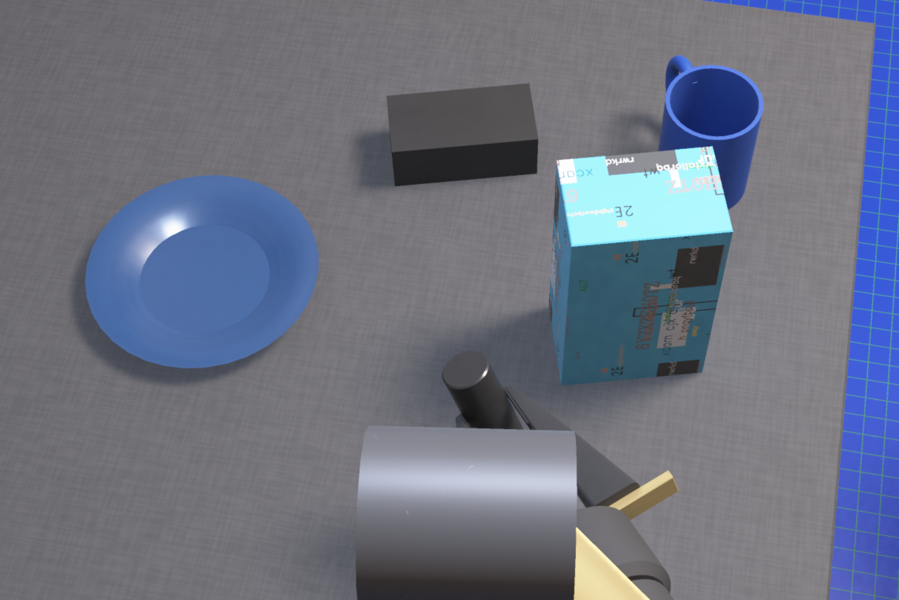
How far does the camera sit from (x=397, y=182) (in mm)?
1184

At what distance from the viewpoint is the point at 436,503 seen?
2.077 ft

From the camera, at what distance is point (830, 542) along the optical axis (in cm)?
102.3

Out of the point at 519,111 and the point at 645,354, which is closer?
the point at 645,354

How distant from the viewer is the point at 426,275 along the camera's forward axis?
114.4 cm

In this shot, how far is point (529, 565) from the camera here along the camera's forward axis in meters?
0.631

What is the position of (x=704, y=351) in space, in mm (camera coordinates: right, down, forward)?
(172, 35, 1070)

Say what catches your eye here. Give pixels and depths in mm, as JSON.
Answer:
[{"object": "box", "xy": [636, 263], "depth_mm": 973}, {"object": "cylinder", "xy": [479, 392], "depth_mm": 917}]

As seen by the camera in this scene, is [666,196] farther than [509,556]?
Yes

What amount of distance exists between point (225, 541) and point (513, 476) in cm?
43.9

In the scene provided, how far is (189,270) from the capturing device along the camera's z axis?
114.6 centimetres

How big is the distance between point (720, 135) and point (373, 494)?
0.629m

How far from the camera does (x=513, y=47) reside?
1261 mm

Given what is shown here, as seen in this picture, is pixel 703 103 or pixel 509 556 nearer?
pixel 509 556

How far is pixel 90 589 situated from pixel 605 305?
37.5 cm

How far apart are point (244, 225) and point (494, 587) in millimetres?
580

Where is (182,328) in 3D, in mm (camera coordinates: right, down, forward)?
(-188, 20, 1119)

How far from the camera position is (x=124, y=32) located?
4.197 feet
